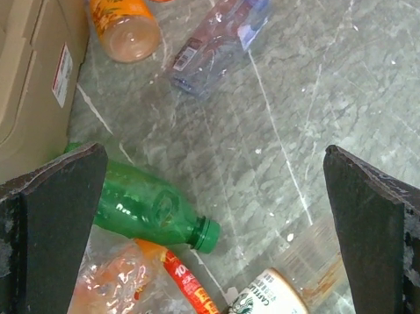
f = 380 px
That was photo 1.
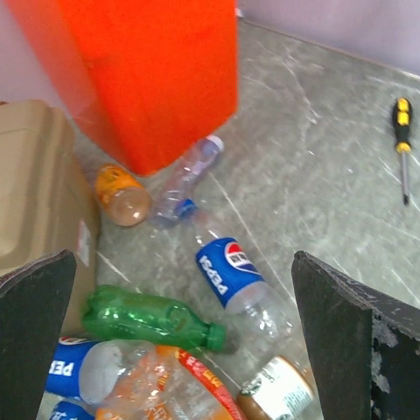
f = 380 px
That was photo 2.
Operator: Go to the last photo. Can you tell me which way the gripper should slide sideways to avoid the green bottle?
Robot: right
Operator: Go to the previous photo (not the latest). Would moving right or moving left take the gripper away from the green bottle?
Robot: right
